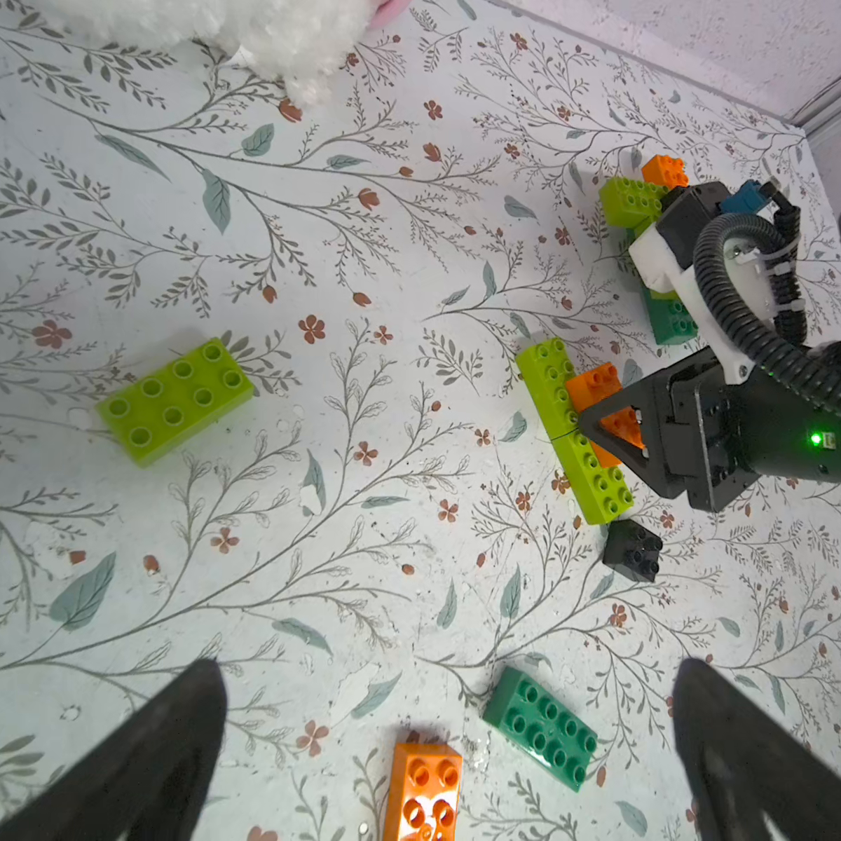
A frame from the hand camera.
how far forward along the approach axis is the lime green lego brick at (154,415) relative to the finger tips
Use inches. Still 5.6 in.
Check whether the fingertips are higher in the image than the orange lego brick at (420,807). Yes.
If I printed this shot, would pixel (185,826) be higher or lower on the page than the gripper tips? In the shot, pixel (185,826) appears lower than the gripper tips.
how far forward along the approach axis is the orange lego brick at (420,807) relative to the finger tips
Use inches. Still 2.5 in.
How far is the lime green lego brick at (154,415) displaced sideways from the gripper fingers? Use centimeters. It comes to 14.6 cm to the left.
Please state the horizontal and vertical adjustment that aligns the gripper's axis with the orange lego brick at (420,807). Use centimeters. Shift 1.7 cm to the left and 17.7 cm down.
